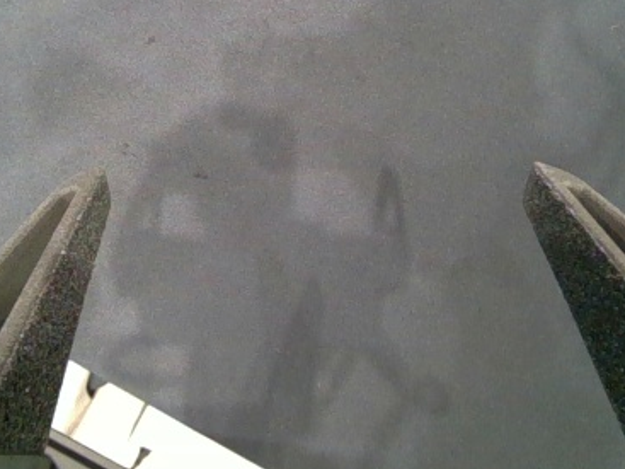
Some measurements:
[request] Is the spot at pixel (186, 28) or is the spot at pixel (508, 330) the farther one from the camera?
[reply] the spot at pixel (508, 330)
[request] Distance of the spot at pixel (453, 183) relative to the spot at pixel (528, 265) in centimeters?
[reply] about 5.3 centimetres
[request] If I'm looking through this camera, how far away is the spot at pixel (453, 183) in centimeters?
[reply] about 24.8 centimetres
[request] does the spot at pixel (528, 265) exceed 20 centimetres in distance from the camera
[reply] yes
